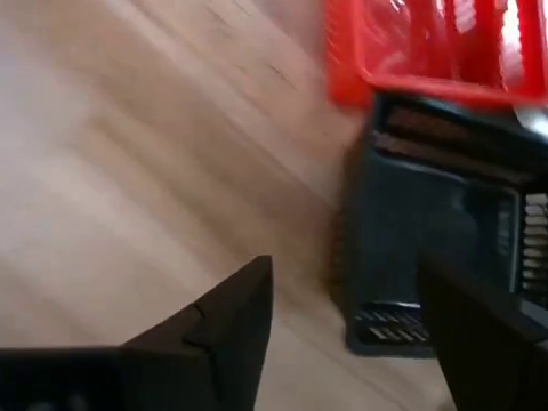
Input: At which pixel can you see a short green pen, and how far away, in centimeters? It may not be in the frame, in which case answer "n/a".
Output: n/a
